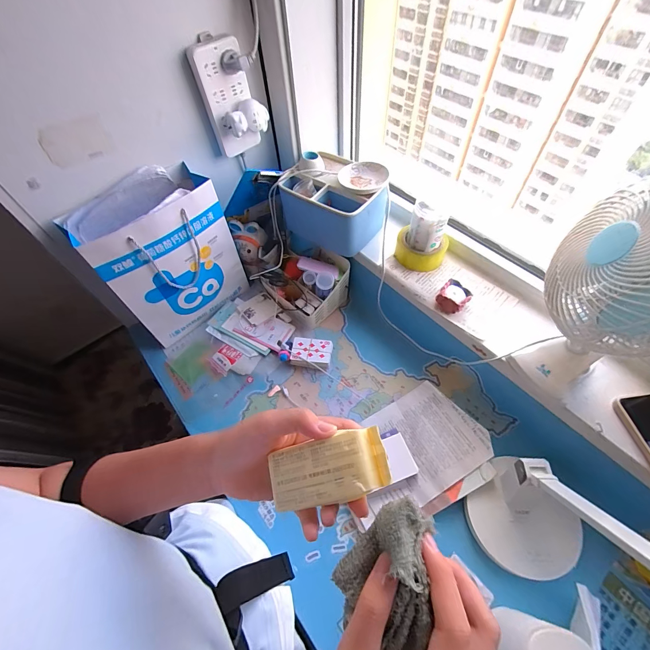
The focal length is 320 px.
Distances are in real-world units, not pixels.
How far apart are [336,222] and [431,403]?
16.18 inches

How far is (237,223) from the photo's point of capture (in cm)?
77.6

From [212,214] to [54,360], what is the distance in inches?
56.81

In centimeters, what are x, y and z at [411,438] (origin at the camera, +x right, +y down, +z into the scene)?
(16.7, 22.1, 62.3)

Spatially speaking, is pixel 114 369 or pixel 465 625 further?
pixel 114 369

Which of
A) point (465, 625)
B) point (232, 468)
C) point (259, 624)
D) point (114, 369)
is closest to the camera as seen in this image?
point (465, 625)

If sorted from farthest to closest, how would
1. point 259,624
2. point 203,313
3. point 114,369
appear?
point 114,369 → point 203,313 → point 259,624

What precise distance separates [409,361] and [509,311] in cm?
23.2

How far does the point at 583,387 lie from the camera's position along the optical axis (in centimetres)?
51.8

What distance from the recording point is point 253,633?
336mm

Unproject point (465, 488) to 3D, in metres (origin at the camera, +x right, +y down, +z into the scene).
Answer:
(0.243, 0.282, 0.556)

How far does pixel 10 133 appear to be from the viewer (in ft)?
1.58

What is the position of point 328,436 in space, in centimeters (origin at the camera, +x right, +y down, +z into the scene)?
(0.2, 8.1, 23.3)

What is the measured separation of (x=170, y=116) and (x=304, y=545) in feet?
2.70

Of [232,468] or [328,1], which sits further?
[328,1]

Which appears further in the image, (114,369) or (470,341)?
(114,369)

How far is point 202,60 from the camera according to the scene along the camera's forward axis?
1.759 ft

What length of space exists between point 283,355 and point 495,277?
1.538 feet

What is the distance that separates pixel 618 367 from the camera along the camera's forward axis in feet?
1.80

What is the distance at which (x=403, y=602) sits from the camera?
17.7 centimetres

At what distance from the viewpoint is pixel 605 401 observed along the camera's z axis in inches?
20.07

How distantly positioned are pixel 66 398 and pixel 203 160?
1.21 metres

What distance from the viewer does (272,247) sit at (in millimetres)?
777
